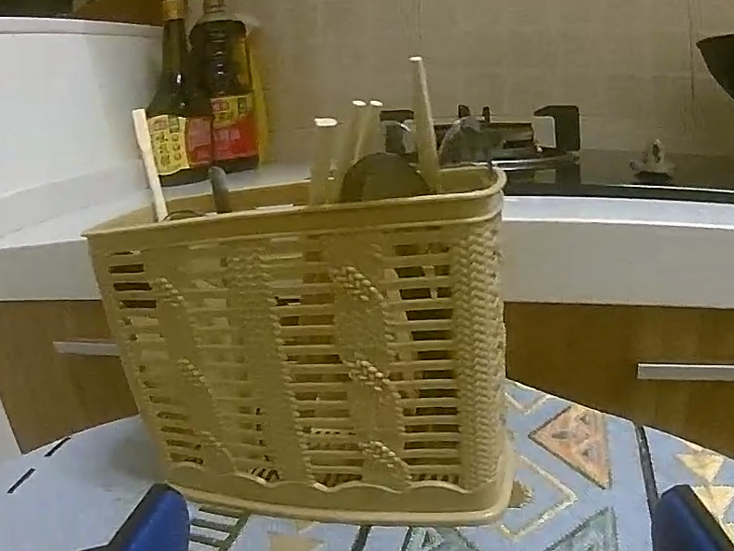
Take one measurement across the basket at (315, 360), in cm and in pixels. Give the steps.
True span ≈ 16.2 cm
Edge pixels: (294, 184), (305, 518)
Span in the image = √((305 − 294)² + (518 − 184)²) = 334 px
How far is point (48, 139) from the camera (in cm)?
55.9
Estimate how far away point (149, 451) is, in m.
0.32
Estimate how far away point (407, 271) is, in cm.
20.5
